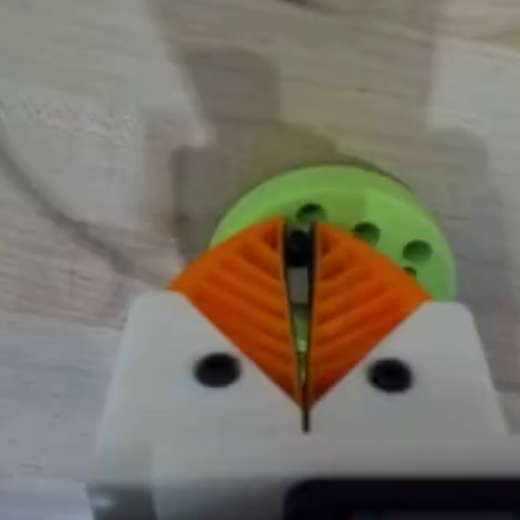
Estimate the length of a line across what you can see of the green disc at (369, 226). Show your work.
Actual size ≈ 7.2 cm
Endpoints: (243, 196), (448, 245)
Size in pixels = √((448 − 243)² + (245 − 196)²) = 211 px
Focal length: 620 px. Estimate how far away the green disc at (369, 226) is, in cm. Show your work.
Distance from the camera = focal length × actual size / size in pixels = 620 × 7.2 / 211 = 21.2 cm
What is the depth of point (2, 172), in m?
0.21
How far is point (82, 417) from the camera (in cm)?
26.3
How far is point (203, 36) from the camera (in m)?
0.19
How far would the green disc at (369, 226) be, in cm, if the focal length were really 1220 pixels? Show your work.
Distance from the camera = focal length × actual size / size in pixels = 1220 × 7.2 / 211 = 41.6 cm
